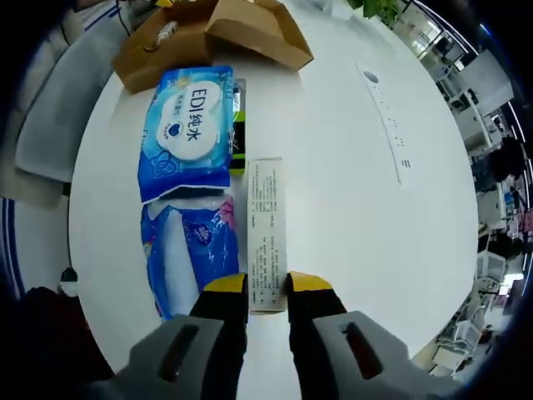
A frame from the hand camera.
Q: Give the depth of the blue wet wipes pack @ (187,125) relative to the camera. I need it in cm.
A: Around 16.3 cm.
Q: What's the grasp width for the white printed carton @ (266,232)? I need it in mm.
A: I'd say 26 mm.
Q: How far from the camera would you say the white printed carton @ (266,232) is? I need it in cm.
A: Roughly 11.9 cm from the viewpoint.
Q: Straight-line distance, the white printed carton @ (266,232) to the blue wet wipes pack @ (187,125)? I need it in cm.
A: Best guess: 13.9 cm.
